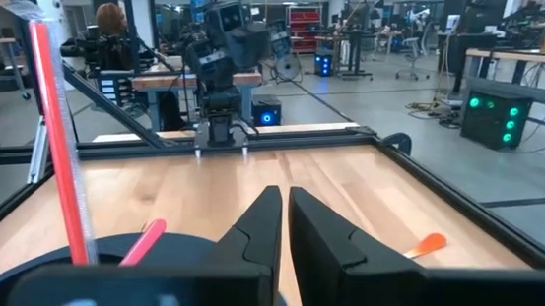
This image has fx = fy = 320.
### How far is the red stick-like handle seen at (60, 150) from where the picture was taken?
Roughly 10.9 cm

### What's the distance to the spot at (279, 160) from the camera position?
Roughly 70.9 cm

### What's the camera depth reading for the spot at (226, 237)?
Roughly 6.6 cm

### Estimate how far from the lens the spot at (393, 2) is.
Roughly 488.4 cm

